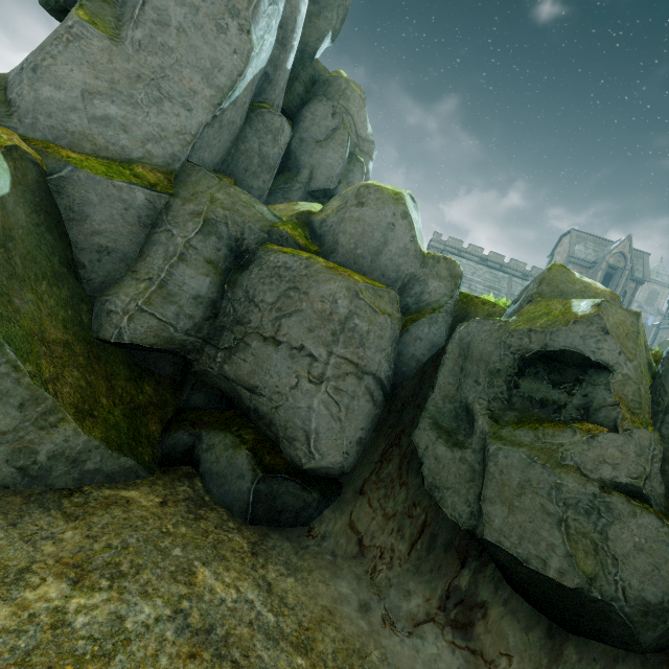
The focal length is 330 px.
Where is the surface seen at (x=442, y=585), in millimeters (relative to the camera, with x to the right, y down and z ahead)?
(2069, 4809, 6398)

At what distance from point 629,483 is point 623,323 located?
2.55 meters

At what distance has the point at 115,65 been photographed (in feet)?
26.0

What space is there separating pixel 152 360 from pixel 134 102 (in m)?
6.32

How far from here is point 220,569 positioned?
5688mm

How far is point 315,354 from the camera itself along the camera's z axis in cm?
738

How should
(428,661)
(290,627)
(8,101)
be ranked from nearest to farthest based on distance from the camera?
1. (290,627)
2. (428,661)
3. (8,101)

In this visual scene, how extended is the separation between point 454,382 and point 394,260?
11.9 feet

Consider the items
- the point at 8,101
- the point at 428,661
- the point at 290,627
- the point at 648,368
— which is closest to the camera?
the point at 290,627

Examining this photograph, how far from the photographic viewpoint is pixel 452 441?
6.74 meters

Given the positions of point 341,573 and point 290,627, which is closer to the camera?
point 290,627

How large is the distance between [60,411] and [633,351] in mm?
9698

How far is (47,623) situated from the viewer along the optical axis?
3973 mm

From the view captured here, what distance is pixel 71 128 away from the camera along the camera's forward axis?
7633 millimetres

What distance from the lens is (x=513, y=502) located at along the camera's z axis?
5.14 meters

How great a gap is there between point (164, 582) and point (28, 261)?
6.11 m

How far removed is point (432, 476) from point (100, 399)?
6980 mm

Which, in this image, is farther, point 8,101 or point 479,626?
point 8,101

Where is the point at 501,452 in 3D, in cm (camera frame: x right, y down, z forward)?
(276, 194, 553)

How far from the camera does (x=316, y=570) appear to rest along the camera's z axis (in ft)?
21.4

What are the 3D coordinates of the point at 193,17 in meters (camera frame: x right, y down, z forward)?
(-3.58, -8.07, 8.51)

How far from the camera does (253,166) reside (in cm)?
1198
